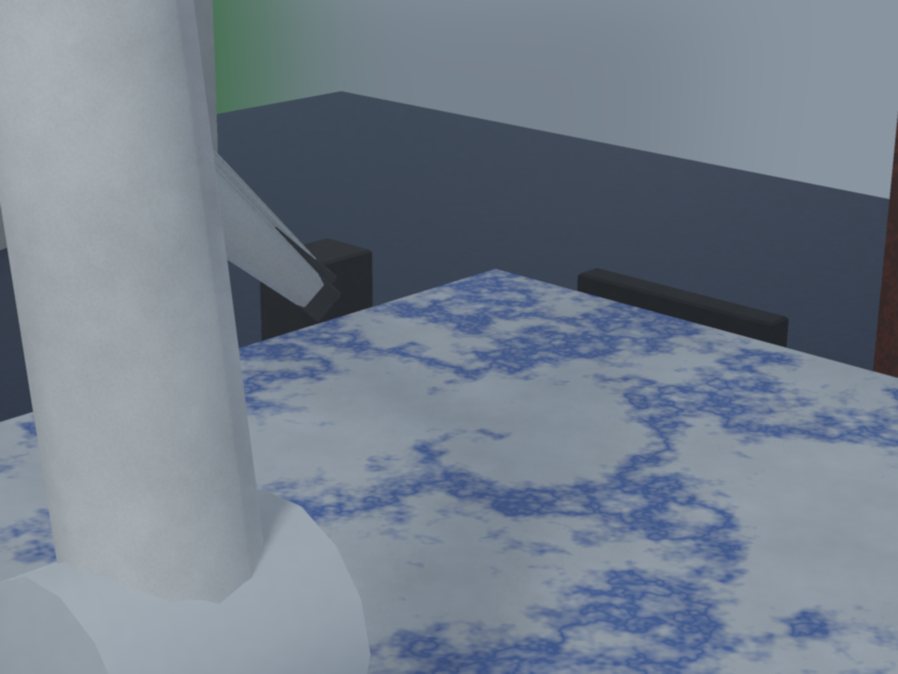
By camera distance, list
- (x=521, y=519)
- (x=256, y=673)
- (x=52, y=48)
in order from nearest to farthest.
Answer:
1. (x=52, y=48)
2. (x=256, y=673)
3. (x=521, y=519)

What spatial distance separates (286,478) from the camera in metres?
1.018

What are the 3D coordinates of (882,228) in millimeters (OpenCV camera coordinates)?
(1216, -303, 4768)

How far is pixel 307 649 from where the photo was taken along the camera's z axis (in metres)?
0.533

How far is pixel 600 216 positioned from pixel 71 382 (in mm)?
4421

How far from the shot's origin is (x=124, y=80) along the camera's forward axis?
48.0 cm

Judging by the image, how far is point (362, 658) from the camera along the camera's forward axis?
1.800ft

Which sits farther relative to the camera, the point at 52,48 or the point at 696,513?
the point at 696,513

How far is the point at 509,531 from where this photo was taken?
3.125ft

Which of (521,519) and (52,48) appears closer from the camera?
(52,48)

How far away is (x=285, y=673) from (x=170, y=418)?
0.295ft

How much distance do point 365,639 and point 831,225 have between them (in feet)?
14.450

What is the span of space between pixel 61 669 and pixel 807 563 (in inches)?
20.24

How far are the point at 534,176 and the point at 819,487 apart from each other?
434.7cm

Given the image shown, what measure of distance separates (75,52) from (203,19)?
4.913 m

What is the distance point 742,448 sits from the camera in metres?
1.068

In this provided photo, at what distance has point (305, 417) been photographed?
3.648 feet

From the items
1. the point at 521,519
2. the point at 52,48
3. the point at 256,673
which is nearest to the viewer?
the point at 52,48

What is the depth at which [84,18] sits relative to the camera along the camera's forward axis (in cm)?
47.3

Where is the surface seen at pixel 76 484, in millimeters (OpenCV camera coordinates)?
(-111, 44, 507)

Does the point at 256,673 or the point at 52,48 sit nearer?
the point at 52,48

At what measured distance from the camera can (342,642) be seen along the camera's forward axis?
1.780 feet

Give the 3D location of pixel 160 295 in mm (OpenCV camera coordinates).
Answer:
(-84, -12, 495)
